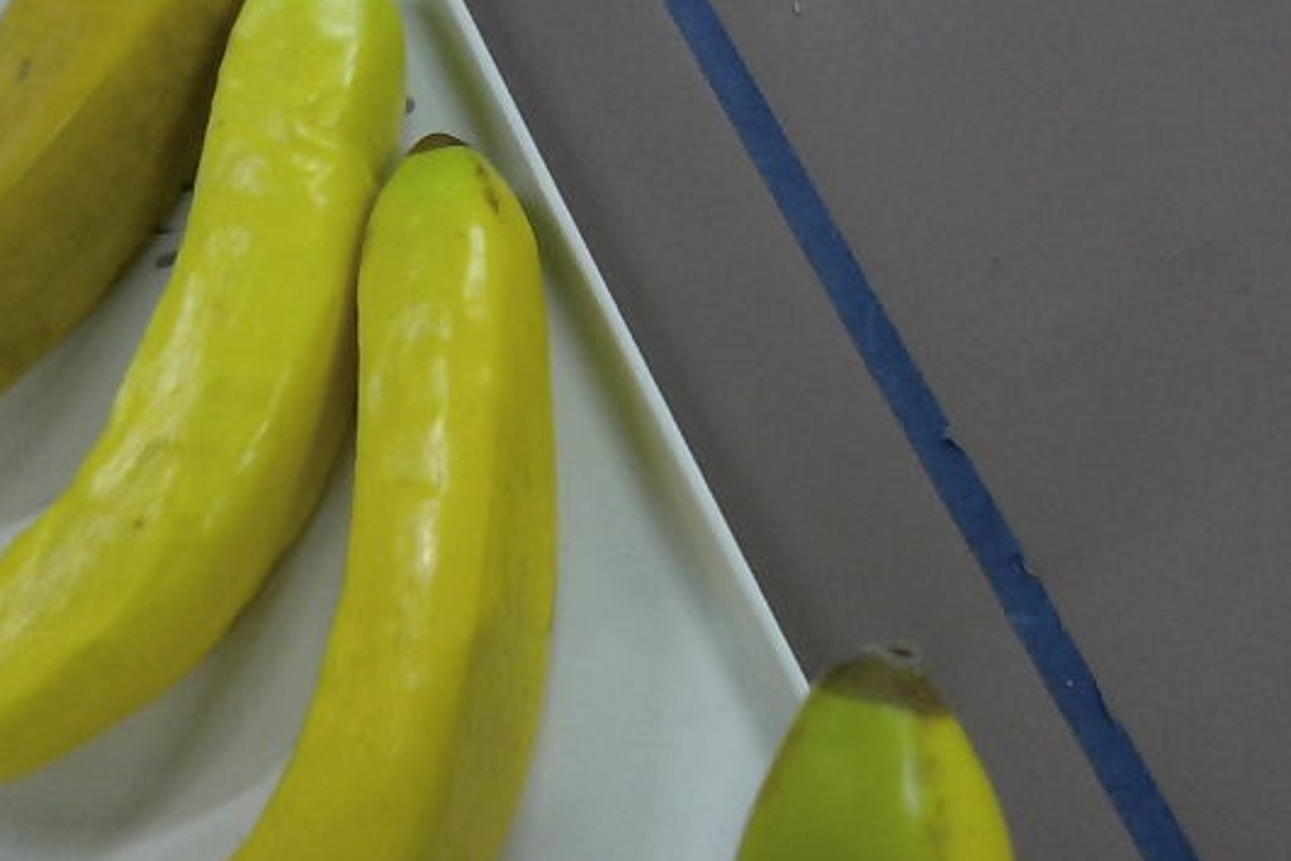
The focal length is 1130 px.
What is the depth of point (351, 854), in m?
0.173
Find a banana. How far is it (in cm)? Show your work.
Location: (200, 480)
Endpoints: (56, 754), (393, 1)
Size in the image = sqrt((393 - 56)**2 + (754 - 1)**2) = 825 px
Actual size ~ 15.8 cm
Distance = focal length * actual size / size in the image = 1130 * 15.8 / 825 = 21.6 cm
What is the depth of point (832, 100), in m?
0.265
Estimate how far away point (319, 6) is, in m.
0.228
